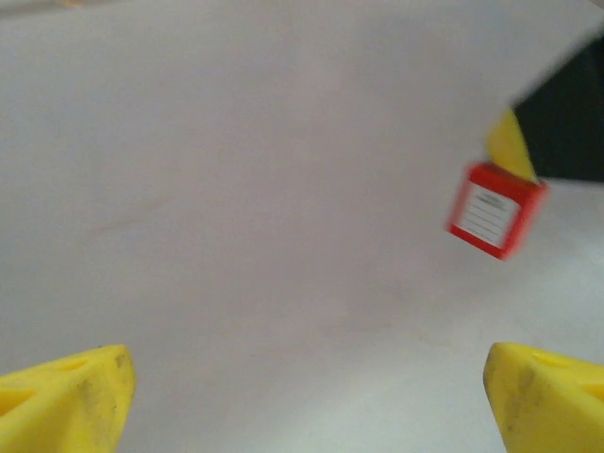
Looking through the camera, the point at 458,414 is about 23.2 cm away.
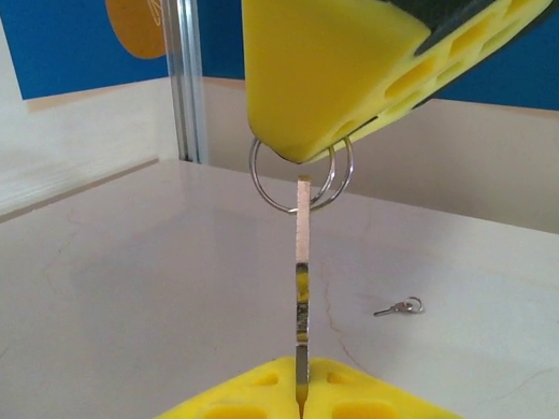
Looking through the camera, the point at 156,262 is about 42.2 cm away.
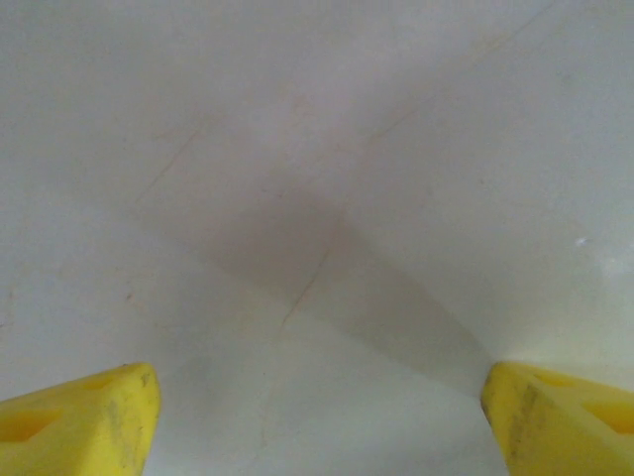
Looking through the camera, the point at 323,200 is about 8.7 cm away.
